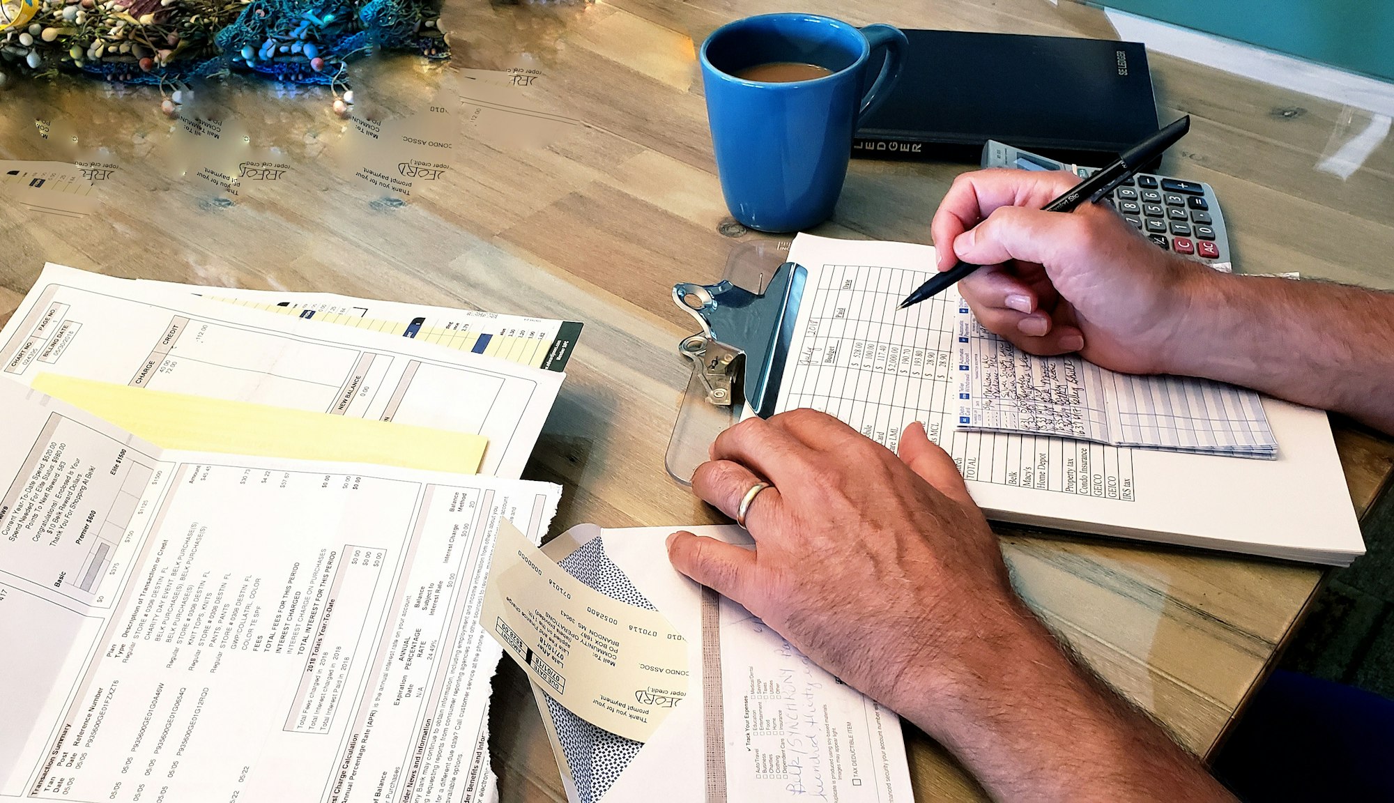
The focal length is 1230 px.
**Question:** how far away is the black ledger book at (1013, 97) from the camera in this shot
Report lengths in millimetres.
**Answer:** Looking through the camera, the black ledger book at (1013, 97) is about 662 millimetres away.

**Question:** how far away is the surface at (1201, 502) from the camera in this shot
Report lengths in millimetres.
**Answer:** Looking through the camera, the surface at (1201, 502) is about 478 millimetres away.

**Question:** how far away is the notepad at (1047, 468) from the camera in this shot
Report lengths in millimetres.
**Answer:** Looking through the camera, the notepad at (1047, 468) is about 493 millimetres away.

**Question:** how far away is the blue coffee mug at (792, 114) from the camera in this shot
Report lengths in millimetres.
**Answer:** Looking through the camera, the blue coffee mug at (792, 114) is about 566 millimetres away.

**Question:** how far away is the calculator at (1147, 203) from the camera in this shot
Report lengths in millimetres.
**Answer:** Looking through the camera, the calculator at (1147, 203) is about 601 millimetres away.

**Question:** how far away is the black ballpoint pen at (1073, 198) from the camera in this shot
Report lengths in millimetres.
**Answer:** Looking through the camera, the black ballpoint pen at (1073, 198) is about 534 millimetres away.

